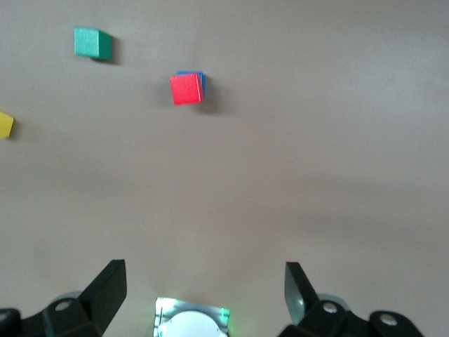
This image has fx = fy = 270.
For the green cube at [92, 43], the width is 6.7 cm.
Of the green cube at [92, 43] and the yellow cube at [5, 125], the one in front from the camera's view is the green cube.
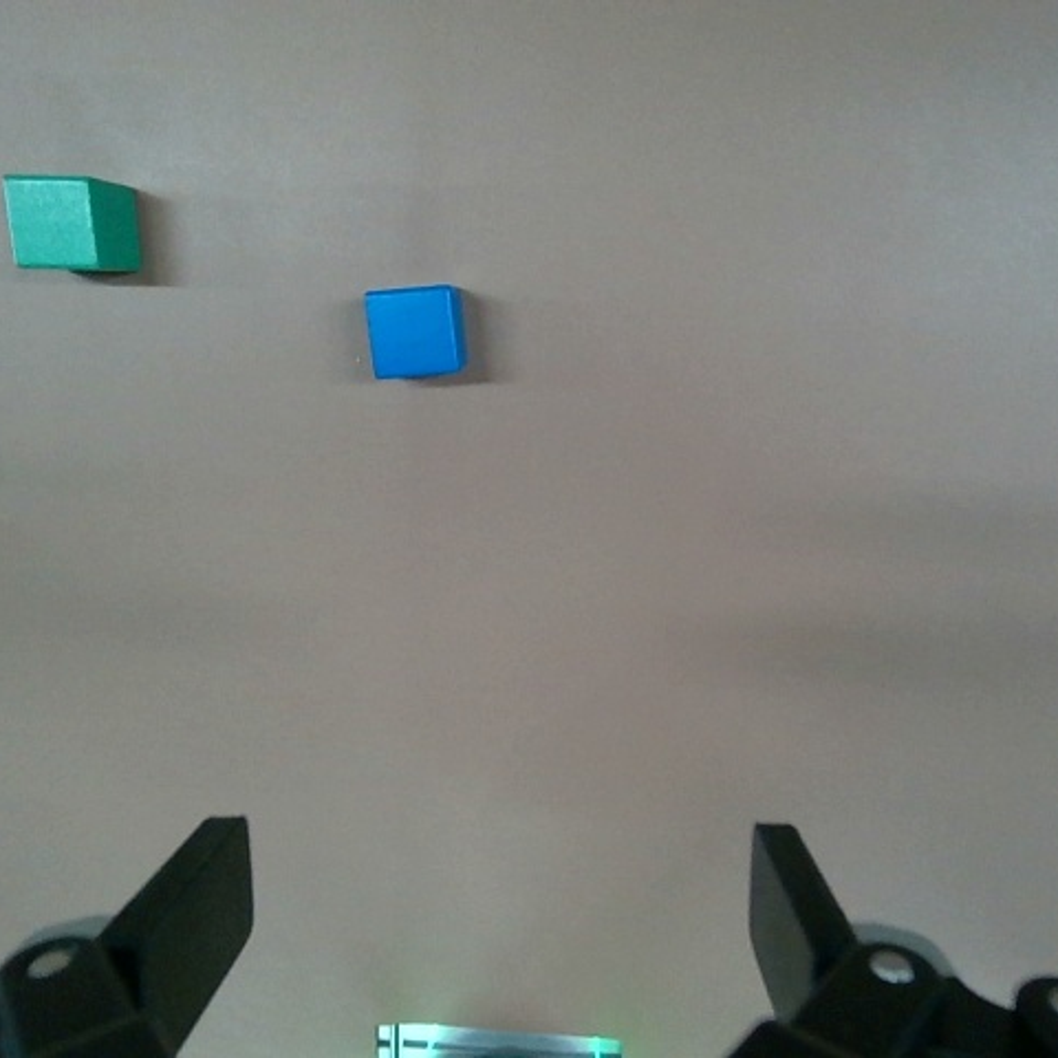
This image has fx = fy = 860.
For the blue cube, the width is 5.6 cm.
